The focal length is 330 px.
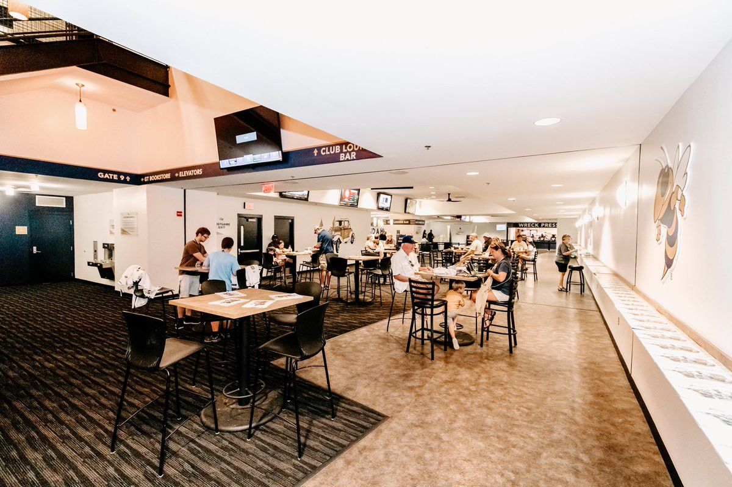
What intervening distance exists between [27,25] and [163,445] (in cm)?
699

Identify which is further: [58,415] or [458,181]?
[458,181]

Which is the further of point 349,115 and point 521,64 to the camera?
point 349,115

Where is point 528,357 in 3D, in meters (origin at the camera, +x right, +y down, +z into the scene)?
(2.09, 1.46, 4.25)

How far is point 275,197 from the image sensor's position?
9.77 meters

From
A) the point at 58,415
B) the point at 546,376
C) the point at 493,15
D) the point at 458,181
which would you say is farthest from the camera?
the point at 458,181

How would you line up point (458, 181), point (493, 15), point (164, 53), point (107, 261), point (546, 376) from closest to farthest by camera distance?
point (493, 15), point (164, 53), point (546, 376), point (458, 181), point (107, 261)

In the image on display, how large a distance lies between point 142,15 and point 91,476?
9.08 ft

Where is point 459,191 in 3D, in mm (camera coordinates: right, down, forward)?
(3085, -1708, 10914)

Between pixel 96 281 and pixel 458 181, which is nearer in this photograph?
pixel 458 181

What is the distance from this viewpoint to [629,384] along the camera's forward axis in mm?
3480

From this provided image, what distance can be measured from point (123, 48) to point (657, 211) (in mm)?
7793

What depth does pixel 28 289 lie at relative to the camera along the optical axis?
8383mm

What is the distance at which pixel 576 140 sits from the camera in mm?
3621

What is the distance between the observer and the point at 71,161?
20.7 ft

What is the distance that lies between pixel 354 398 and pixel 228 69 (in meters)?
2.90

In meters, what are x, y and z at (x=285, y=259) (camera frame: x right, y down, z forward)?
(-2.02, 0.40, 8.27)

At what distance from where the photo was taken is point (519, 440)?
257 centimetres

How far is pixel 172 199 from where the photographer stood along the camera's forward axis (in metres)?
7.68

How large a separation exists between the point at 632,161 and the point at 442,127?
2.88 metres

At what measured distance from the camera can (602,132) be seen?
132 inches

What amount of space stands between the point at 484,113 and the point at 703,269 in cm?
188

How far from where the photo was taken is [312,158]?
495cm
